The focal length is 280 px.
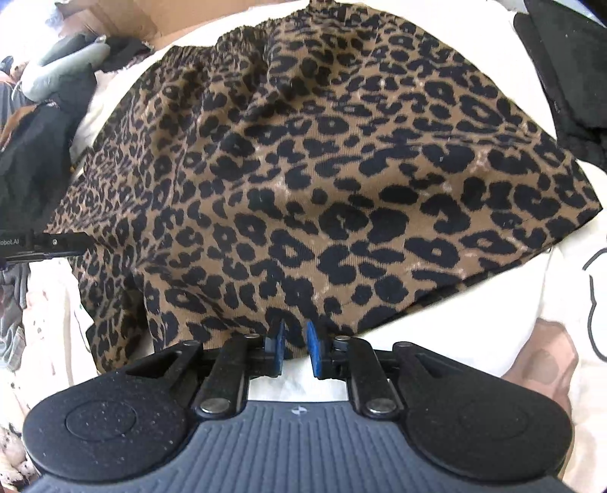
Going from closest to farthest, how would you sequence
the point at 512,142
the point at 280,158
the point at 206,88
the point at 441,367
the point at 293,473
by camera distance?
the point at 293,473, the point at 441,367, the point at 512,142, the point at 280,158, the point at 206,88

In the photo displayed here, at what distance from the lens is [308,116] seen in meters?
0.212

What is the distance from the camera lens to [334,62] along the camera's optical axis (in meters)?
0.228

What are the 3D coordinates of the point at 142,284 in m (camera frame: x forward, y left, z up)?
(0.178, 0.113, -0.020)

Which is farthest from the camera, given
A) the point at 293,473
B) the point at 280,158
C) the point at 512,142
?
the point at 280,158

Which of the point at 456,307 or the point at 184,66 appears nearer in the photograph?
the point at 456,307

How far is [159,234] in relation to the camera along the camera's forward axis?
0.722 feet

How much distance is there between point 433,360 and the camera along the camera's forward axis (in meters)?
0.075

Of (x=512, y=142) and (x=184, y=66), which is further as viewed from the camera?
(x=184, y=66)

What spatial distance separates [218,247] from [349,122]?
0.139 meters

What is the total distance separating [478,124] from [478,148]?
1.50 inches

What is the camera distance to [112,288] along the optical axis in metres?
0.237

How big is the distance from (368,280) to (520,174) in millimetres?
124

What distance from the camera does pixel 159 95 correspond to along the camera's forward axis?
10.53 inches

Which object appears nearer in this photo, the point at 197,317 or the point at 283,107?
the point at 197,317

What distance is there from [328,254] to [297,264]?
0.071 ft

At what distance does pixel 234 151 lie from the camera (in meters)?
0.214

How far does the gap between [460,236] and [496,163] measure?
0.054 metres

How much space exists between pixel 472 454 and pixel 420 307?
12.5 centimetres

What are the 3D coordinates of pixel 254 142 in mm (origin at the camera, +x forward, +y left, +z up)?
(215, 38, 93)

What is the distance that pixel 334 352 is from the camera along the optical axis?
0.095 m

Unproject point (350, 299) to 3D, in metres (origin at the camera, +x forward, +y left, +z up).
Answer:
(0.170, -0.030, -0.027)

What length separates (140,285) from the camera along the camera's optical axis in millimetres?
180
